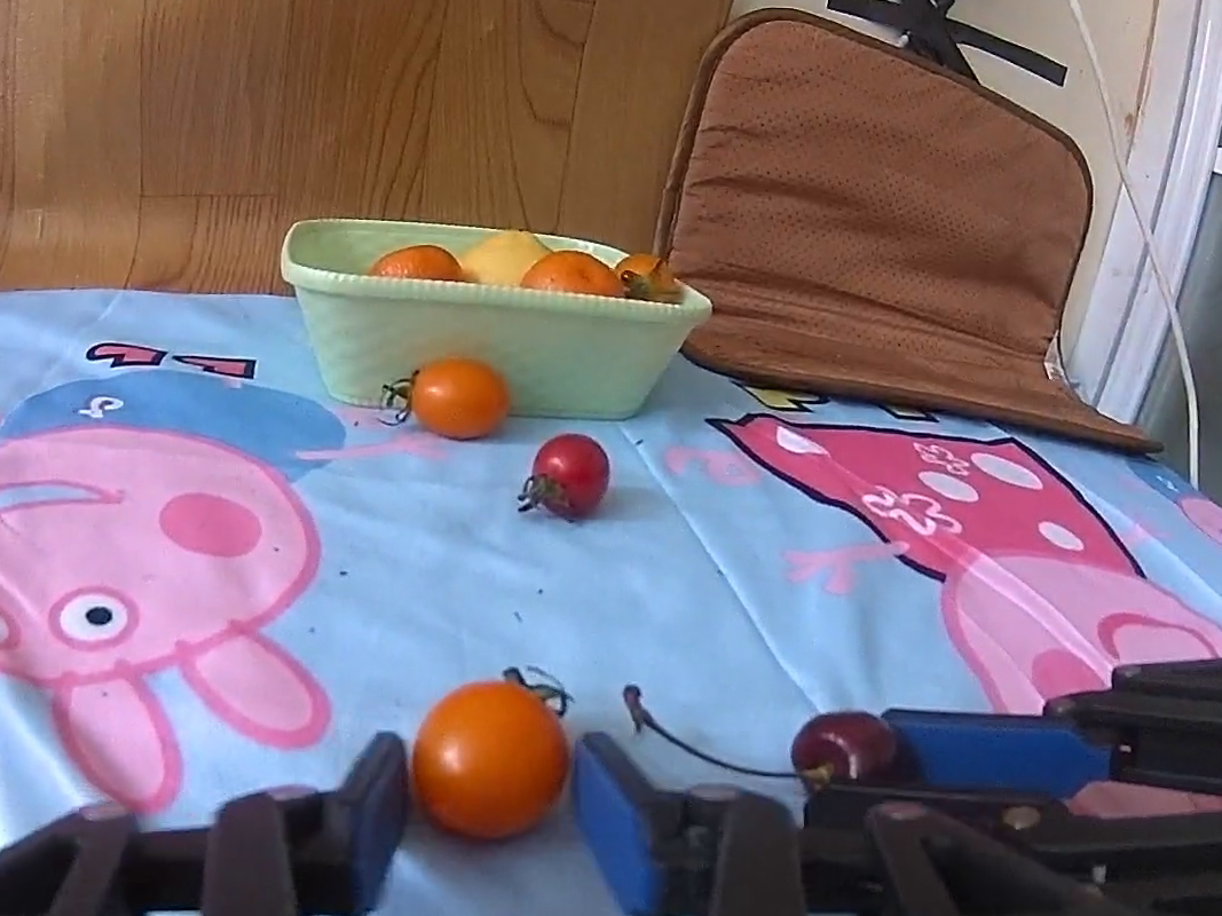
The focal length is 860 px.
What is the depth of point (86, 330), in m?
0.367
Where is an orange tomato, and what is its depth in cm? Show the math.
Position in the image: (491, 758)
Opposite edges: (454, 831), (526, 688)
Span in pixels = √((526 - 454)² + (831 - 688)²) = 160 px
Real span ≈ 2.9 cm
Distance = focal length × real span / span in pixels = 860 × 2.9 / 160 = 15.6 cm
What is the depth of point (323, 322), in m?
0.301
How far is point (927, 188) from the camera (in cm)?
51.6
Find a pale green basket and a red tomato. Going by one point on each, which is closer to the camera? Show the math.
Pale green basket: at (568, 355), depth ≈ 31.7 cm
Red tomato: at (568, 484), depth ≈ 25.8 cm
Comparison: 25.8 < 31.7
Closer to the camera: red tomato
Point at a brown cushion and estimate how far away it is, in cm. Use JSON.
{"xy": [880, 226], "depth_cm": 52.9}
